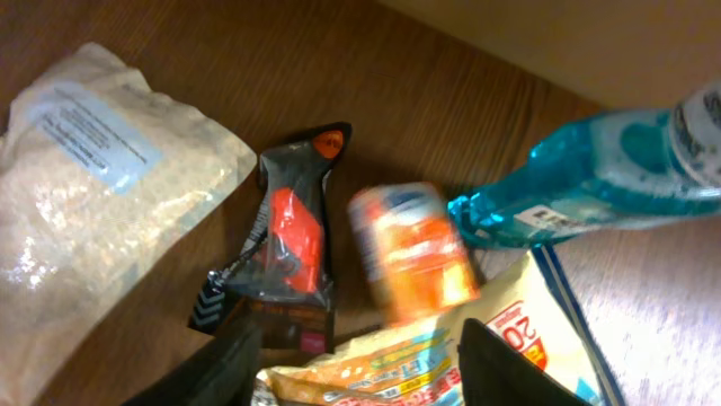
* **Euclidean the black plastic packet at (272, 287)–the pale blue label at (73, 117):** 144 mm.
* **estimated width of the pale blue label at (73, 117):** 33 mm.
* **the pale blue label at (73, 117) depth (from camera):** 199 mm.
